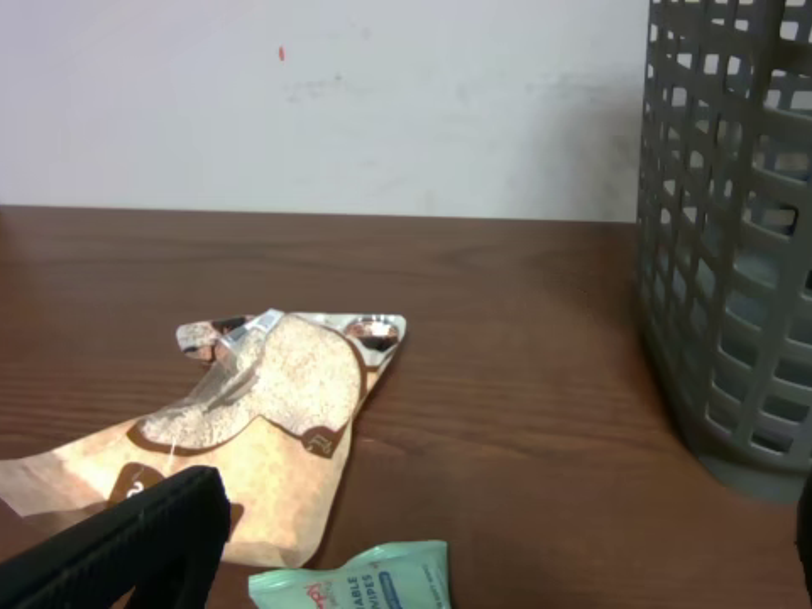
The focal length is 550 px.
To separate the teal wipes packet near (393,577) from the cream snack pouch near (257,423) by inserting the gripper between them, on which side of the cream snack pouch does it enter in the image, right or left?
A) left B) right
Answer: B
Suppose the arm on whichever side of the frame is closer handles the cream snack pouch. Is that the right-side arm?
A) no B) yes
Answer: A
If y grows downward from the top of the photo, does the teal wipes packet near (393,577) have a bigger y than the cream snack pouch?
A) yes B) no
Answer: A
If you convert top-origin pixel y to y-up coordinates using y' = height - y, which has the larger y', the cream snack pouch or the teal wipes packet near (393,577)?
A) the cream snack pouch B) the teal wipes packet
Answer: A
